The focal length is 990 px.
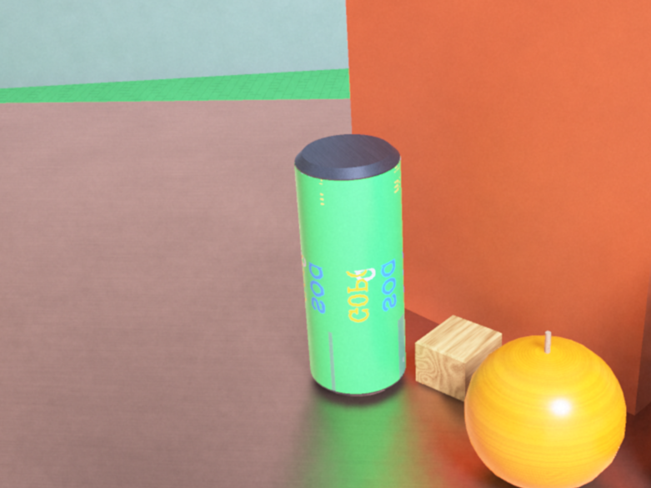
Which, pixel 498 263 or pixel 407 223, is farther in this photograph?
pixel 407 223

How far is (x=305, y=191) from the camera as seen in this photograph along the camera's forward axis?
19.07 inches

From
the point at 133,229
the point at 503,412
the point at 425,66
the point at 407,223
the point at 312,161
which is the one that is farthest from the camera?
the point at 133,229

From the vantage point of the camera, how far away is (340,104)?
3.128ft

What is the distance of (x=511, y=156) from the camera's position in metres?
0.504

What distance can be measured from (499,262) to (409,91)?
0.106m

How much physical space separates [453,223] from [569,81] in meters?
0.120

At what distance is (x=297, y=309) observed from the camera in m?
0.618

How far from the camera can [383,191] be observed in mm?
479

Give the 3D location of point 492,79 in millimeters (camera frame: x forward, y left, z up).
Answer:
(495, -84, 83)

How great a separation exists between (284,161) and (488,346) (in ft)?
1.160

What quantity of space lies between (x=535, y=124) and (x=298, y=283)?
0.219m

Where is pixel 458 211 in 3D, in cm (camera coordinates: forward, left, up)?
(54.6, -7.4, 1.8)

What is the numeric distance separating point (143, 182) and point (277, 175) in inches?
4.35

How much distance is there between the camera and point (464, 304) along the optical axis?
0.570 m

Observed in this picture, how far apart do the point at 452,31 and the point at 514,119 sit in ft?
0.184

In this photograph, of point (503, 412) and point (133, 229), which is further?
point (133, 229)

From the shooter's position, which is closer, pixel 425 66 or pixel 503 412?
pixel 503 412

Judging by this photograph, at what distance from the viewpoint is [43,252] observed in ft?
2.323

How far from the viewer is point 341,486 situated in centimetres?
47.0

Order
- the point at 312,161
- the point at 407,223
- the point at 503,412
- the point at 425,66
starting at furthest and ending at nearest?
the point at 407,223 → the point at 425,66 → the point at 312,161 → the point at 503,412

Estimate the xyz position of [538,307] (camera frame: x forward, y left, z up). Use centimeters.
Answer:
(52.7, -11.4, -3.4)

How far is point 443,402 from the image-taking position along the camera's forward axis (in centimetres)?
52.4
